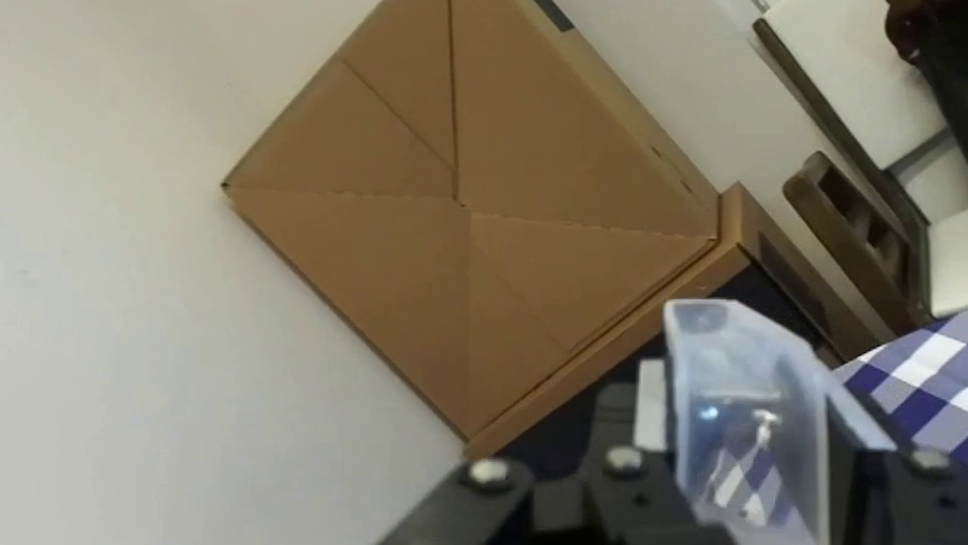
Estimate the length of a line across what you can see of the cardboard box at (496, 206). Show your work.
True size ≈ 54.8 cm
Edge pixels: (341, 47), (611, 325)
Size in pixels = √((611 − 341)² + (325 − 47)²) = 388 px
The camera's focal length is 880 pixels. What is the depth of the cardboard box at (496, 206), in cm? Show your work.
Depth = focal length × true size / size in pixels = 880 × 54.8 / 388 = 124.3 cm
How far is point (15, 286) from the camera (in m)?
0.777
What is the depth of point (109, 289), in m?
0.882
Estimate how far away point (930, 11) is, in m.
1.312
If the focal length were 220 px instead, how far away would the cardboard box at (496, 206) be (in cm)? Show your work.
Depth = focal length × true size / size in pixels = 220 × 54.8 / 388 = 31.1 cm
